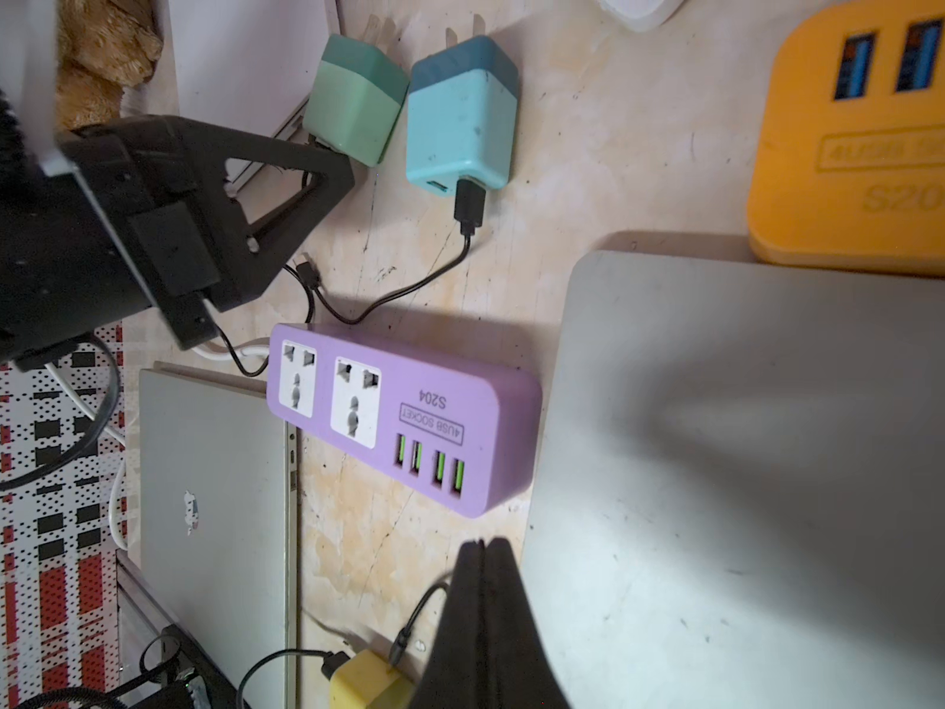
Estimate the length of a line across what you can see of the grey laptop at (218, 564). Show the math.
Real size ≈ 21.8 cm
Endpoints: (217, 384), (220, 668)
Size in pixels = sqrt((220 - 217)^2 + (668 - 384)^2) = 284 px
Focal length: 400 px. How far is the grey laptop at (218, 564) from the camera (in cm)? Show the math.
Distance from the camera = focal length * real size / size in pixels = 400 * 21.8 / 284 = 30.7 cm
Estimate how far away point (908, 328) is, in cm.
9.1
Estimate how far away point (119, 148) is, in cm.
12.9
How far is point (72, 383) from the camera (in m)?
0.514
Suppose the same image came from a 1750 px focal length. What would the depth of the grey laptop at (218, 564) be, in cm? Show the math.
Distance from the camera = focal length * real size / size in pixels = 1750 * 21.8 / 284 = 134.3 cm
